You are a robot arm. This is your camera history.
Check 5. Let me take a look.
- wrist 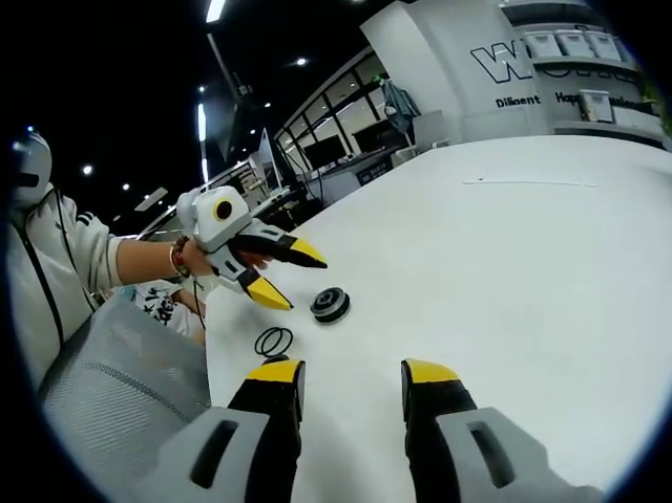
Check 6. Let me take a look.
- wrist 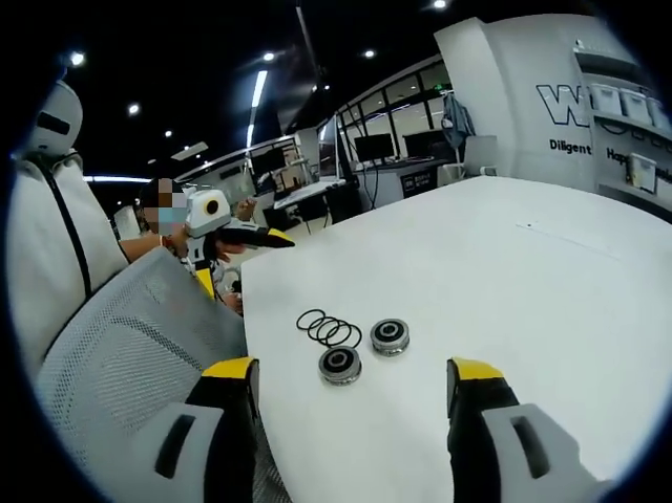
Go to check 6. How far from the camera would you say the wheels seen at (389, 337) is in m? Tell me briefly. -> Close to 0.22 metres.
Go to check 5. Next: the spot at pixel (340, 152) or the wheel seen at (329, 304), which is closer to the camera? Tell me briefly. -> The wheel seen at (329, 304), it seems.
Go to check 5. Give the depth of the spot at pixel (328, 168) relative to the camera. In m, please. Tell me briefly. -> Around 2.67 metres.
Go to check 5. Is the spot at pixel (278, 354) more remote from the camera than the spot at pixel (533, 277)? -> Yes
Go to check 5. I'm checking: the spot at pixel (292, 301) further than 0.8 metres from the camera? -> No
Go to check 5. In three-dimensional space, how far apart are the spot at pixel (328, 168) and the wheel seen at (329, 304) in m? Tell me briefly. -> Roughly 2.72 metres in a straight line.
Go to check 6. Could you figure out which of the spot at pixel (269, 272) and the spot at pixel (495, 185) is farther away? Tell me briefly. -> My answer is the spot at pixel (495, 185).
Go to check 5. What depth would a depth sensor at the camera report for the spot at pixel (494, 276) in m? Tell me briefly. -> It's 0.18 metres away.
